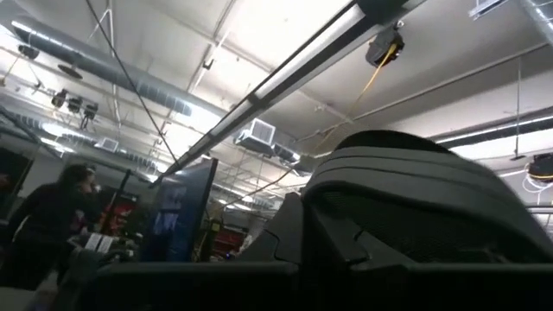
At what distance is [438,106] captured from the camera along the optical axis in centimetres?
305.3

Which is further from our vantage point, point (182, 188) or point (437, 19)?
point (437, 19)

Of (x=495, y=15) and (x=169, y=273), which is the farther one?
(x=495, y=15)

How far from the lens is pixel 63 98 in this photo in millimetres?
4651

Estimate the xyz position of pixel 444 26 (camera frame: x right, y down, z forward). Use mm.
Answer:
(1339, -1046, 2229)

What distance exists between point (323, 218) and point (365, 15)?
4.581 ft

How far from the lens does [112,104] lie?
4.747 meters

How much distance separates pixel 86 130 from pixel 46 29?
247.7 centimetres

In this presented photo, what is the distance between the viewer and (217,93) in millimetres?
3933

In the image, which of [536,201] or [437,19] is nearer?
[437,19]

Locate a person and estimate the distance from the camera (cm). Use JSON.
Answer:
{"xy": [47, 225], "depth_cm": 270.2}

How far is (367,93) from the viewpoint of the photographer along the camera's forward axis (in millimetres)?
3246

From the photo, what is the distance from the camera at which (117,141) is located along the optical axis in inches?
210.25

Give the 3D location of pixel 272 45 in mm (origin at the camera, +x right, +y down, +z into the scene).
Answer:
(-52, -1140, 2867)

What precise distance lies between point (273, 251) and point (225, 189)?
5582mm

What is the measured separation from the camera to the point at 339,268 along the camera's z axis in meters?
0.065

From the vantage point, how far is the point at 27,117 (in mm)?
4813

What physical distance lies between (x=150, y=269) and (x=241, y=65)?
343.5cm
